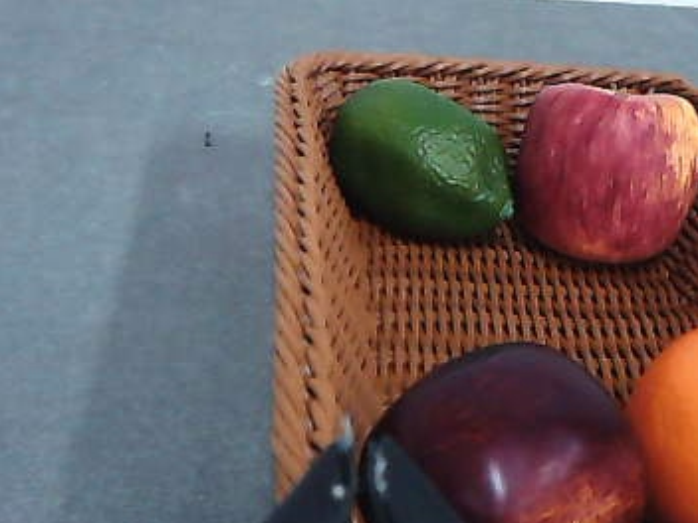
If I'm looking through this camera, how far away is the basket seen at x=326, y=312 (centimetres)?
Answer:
24
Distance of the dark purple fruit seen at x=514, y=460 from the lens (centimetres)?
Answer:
20
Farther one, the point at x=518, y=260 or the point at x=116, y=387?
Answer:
point at x=518, y=260
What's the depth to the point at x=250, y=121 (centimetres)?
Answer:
49
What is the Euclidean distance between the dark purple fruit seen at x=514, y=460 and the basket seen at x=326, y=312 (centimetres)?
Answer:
7
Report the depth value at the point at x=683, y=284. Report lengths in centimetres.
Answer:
36
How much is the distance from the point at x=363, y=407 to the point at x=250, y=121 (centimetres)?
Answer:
26
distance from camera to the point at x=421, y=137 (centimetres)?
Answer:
35
